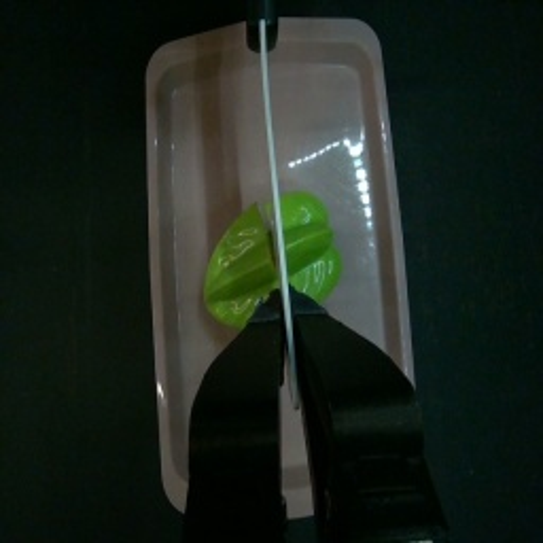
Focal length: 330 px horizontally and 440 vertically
The point at (x=79, y=177) — depth? No need to be exact. Reply in plain English.
The depth of the point at (x=79, y=177) is 0.22 metres.

0.5 metres: is the point at (x=401, y=121) farther than that from the camera?
no

What's the z-distance of the point at (x=368, y=215) from the camera? No need to be exact. Reply in plain English.
Relative to the camera, the point at (x=368, y=215) sits at a depth of 0.21 metres.

What's the distance from my viewpoint to the point at (x=442, y=228)? No need to be exact. Reply in plain English.
The point at (x=442, y=228) sits 0.21 metres from the camera.

How distant is the point at (x=62, y=368) from the point at (x=516, y=291)? No need to be exact. Reply in plain English.
The direct distance between the point at (x=516, y=291) and the point at (x=62, y=368) works out to 0.29 metres.

